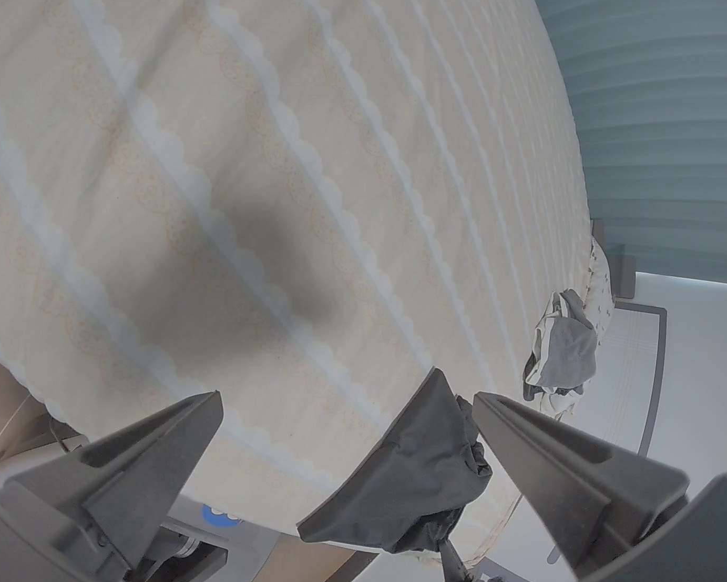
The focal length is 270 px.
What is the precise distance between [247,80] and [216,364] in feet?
0.57

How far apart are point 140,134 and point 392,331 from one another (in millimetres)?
234

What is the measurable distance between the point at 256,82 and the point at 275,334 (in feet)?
0.53

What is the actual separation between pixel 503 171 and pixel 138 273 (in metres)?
0.44

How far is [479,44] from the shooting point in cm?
29.4

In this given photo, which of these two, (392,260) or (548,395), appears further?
(548,395)

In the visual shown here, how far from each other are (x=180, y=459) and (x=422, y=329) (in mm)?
239

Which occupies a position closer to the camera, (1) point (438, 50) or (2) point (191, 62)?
(2) point (191, 62)

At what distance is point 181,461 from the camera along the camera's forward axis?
67 millimetres

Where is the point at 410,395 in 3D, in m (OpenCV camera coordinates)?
(0.051, 0.112, 0.282)

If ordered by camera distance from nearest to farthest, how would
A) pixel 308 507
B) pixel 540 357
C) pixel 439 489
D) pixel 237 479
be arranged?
pixel 237 479, pixel 308 507, pixel 439 489, pixel 540 357

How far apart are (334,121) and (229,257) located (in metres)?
0.12

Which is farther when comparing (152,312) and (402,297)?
(402,297)

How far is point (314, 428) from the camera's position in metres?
0.20

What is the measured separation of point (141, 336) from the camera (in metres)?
0.12

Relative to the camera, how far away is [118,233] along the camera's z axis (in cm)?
10.3

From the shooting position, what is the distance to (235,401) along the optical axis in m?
0.16

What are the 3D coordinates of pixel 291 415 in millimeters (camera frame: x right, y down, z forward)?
(-52, 93, 189)

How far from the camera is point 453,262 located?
0.968 ft

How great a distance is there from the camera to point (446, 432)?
321 mm

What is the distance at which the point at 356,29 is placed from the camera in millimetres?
168

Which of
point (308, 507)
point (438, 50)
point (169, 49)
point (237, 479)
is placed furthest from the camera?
point (438, 50)

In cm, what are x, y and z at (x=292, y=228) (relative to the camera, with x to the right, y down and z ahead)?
(-4.6, -4.0, 16.8)
